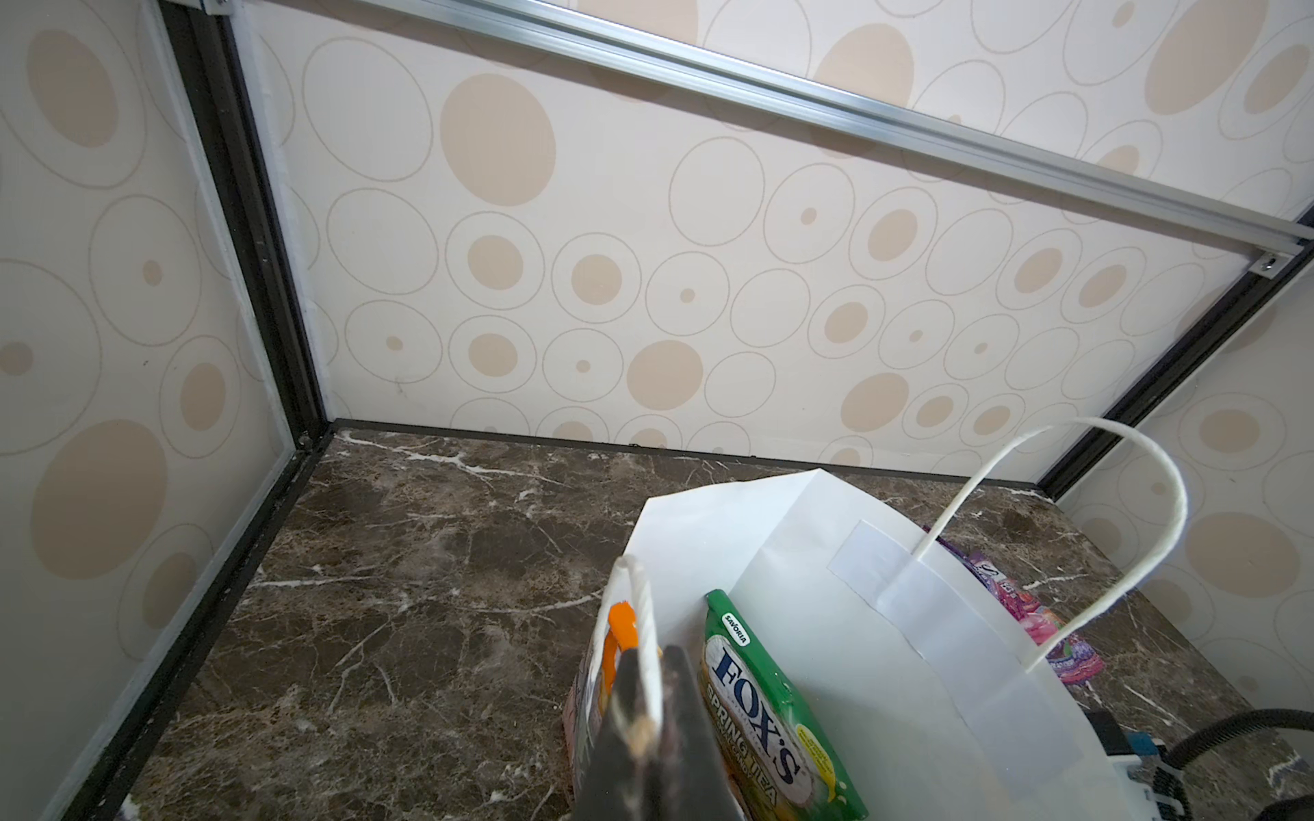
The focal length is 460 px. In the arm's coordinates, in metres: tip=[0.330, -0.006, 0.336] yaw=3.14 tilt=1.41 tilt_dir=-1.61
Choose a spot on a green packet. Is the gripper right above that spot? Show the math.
Green packet: at (787, 771)
Going straight down, the gripper lands at: (647, 675)
Offset right in the picture ≈ 0.125 m
Offset up in the picture ≈ 0.052 m, after correcting for the viewing angle (in raw pixels, the point is below the landing spot)
Picture right, in the arm's axes = (cos(yaw), sin(yaw)) = (cos(3.14), sin(3.14)) = (-1.000, 0.002)
Picture up, in the arm's axes = (-sin(yaw), cos(yaw)) = (-0.002, -1.000)
Move = offset right × picture right + offset up × picture up = 0.125 × (-1.000, 0.002) + 0.052 × (-0.002, -1.000) = (-0.125, -0.052) m
Goal = tip + move = (0.330, -0.006) + (-0.125, -0.052) = (0.205, -0.058) m
Length of the move = √((-0.125)² + (-0.052)²) = 0.135 m
Lined up (within 0.02 m)? 0.135 ≥ 0.02, so no
